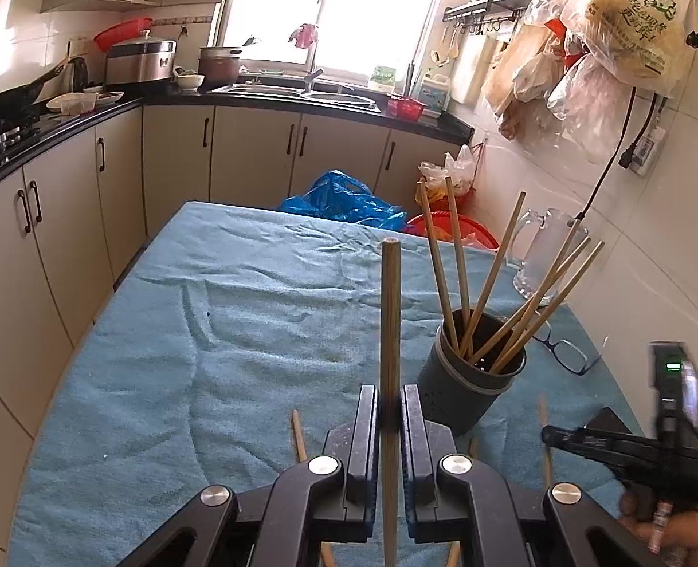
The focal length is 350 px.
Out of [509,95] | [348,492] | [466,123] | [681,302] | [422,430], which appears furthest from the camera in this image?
[466,123]

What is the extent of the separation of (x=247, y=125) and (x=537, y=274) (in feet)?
4.074

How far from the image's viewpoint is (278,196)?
1498 millimetres

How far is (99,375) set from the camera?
272mm

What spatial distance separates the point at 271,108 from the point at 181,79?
528mm

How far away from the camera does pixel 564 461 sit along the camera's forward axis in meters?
0.292

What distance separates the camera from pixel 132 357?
30.4 cm

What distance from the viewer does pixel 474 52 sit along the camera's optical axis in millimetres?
1297

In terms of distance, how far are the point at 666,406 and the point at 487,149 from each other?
1.237 meters

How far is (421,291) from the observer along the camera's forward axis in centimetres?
49.3

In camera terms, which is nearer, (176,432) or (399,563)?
(399,563)

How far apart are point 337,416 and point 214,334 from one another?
15.7 cm

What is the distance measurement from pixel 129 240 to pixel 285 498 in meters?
1.683

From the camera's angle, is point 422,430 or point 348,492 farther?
point 422,430

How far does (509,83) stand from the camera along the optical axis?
0.891 m

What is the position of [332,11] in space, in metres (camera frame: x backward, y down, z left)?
(-1.505, -1.490, 0.143)

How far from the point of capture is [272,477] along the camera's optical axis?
245 millimetres

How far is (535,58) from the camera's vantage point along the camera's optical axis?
74.8 centimetres

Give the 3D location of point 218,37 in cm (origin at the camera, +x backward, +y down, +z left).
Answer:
(-152.4, -137.5, 77.4)

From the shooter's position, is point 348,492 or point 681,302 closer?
point 348,492

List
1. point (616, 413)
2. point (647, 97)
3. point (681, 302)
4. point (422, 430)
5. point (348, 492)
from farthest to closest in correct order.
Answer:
point (647, 97), point (681, 302), point (616, 413), point (422, 430), point (348, 492)

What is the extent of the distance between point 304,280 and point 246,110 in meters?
1.130

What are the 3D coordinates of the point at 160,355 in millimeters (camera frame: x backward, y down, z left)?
(-315, 69, 192)
